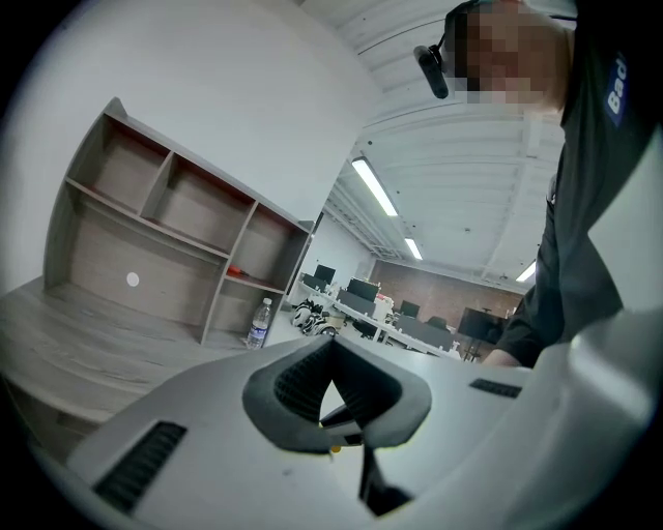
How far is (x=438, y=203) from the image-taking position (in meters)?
2.22

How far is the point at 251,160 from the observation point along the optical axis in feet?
1.68

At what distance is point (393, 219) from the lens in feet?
10.32

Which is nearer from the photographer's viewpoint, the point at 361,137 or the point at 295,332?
the point at 361,137

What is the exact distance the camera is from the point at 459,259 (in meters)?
3.56

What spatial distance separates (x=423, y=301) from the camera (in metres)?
4.30

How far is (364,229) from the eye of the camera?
4.27m

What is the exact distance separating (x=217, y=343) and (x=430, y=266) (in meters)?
5.28

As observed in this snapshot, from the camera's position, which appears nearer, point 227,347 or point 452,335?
point 227,347

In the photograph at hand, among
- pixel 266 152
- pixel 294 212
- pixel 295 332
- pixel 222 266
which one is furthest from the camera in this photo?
pixel 295 332

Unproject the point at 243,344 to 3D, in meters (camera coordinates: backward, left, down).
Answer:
(-0.561, 0.363, 0.339)

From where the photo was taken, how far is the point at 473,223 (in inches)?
84.62

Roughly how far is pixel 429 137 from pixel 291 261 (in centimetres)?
199.6

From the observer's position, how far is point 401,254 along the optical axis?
464.0 cm

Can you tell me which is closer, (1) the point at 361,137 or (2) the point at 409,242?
(1) the point at 361,137

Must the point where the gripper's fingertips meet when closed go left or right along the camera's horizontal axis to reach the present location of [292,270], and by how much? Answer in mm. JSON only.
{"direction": "left", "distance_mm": 167}

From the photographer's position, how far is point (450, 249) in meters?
3.37

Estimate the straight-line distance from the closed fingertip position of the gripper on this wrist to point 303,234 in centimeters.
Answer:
60.2

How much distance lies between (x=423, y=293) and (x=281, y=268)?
4.88 m

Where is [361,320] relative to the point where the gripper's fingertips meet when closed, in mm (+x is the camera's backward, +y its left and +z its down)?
(-2812, -576, 1068)

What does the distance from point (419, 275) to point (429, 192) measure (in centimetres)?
317.5

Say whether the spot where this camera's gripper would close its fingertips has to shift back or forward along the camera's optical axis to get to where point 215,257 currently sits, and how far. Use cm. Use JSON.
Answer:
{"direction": "forward", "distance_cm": 39.8}

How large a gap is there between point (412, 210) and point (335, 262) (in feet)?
8.50

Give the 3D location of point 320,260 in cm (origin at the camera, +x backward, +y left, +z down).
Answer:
(-429.9, 28.9, -7.8)

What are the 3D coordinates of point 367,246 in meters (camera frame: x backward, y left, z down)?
(-5.042, -1.187, -0.536)

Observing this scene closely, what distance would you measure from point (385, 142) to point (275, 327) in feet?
10.41

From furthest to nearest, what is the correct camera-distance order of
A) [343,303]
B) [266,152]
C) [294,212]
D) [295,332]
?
[343,303], [295,332], [294,212], [266,152]
